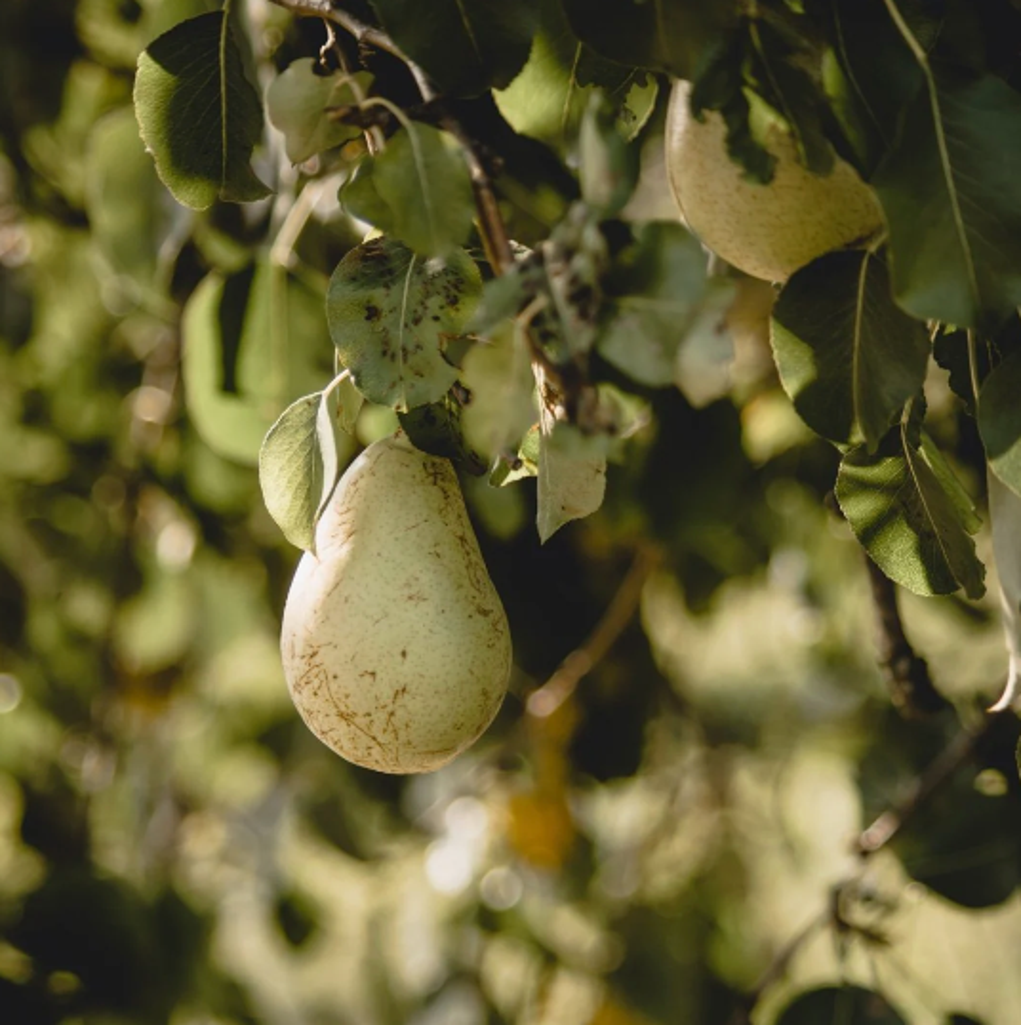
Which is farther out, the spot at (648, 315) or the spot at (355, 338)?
The more distant is the spot at (355, 338).

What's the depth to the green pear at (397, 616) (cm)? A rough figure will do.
I'd estimate 50 cm.

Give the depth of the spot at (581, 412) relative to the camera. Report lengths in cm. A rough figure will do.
It's 41 cm away.

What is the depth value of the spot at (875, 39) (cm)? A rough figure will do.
Around 45 cm.

